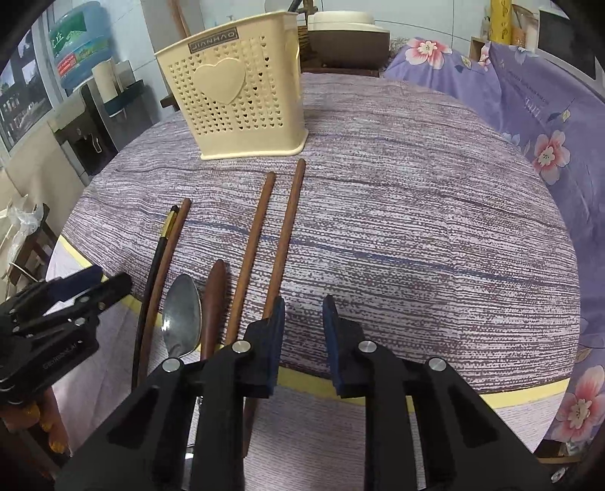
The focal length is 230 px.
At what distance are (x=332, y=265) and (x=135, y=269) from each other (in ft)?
0.584

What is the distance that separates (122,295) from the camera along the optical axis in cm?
13.1

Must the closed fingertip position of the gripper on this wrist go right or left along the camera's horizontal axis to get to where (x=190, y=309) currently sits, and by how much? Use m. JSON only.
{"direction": "left", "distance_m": 0.073}

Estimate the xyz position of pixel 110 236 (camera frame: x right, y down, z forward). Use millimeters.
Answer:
(-229, -9, 206)

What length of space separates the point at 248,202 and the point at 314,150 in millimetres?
97

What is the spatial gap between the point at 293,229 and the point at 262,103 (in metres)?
0.130

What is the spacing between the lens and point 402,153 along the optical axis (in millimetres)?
223

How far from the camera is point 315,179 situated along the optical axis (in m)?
0.210

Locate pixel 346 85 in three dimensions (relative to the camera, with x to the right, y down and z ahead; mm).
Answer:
(87, -318, 382)

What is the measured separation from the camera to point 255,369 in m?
0.071

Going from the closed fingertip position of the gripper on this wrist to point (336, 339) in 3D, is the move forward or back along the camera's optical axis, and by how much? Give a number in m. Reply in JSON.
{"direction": "back", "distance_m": 0.044}

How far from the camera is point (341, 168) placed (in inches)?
8.50

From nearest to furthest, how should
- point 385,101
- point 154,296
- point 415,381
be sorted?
point 415,381 → point 154,296 → point 385,101

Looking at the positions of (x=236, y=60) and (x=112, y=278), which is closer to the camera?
(x=112, y=278)

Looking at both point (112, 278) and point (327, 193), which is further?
point (327, 193)

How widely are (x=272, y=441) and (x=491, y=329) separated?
0.498 feet

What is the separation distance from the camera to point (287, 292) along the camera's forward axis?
148mm

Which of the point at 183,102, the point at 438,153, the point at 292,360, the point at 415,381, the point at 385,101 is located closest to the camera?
the point at 415,381

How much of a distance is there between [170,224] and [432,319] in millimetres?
228

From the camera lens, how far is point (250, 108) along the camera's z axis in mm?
200

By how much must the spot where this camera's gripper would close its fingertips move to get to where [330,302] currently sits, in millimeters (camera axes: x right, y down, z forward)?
(12, -7, -17)

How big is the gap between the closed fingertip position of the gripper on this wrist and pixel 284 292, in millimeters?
23

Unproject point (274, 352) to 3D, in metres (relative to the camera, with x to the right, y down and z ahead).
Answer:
(-0.011, 0.042, 0.082)

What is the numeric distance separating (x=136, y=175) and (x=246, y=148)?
196mm

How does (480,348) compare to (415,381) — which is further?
(480,348)

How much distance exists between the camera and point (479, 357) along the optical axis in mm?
101

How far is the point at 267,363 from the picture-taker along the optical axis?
74 millimetres
